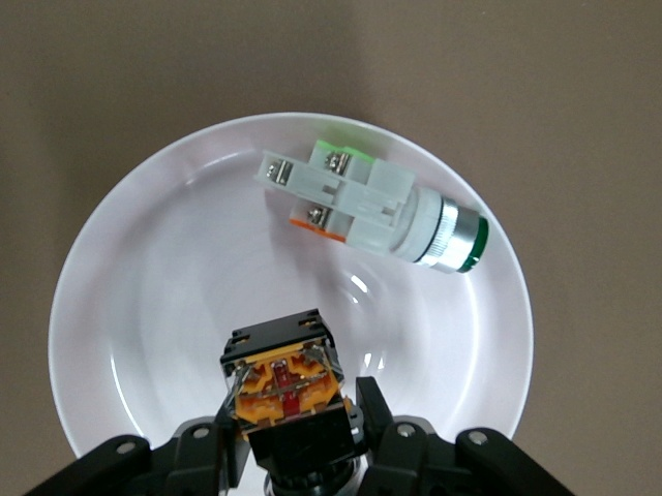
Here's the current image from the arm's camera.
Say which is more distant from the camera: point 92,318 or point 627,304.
Point 627,304
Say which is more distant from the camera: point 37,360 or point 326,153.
Point 37,360
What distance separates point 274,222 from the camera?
16.1 cm
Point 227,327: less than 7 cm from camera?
No
